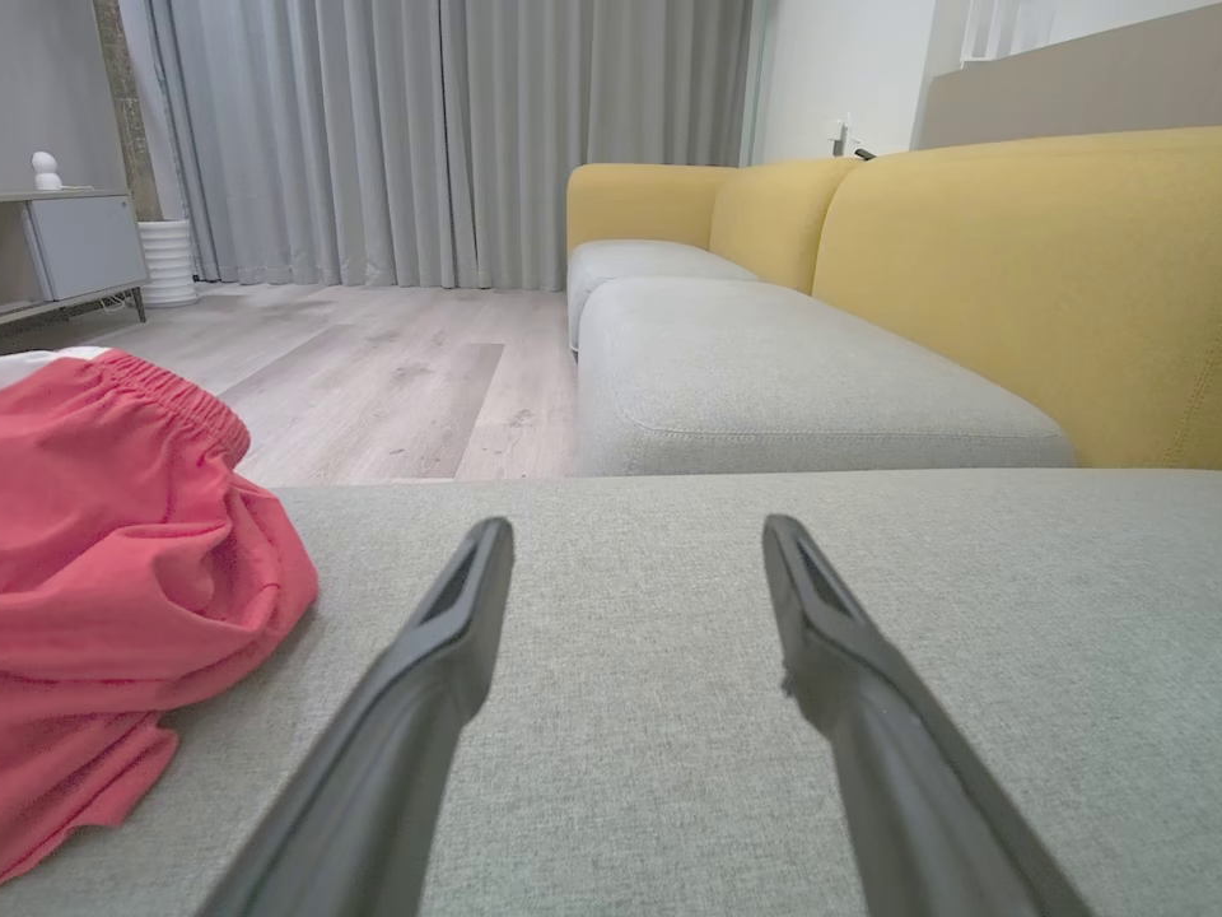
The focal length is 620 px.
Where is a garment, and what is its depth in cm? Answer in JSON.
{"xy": [9, 572], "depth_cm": 17.6}
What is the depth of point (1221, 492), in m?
0.470
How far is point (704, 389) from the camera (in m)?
0.713
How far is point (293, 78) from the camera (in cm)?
303.4
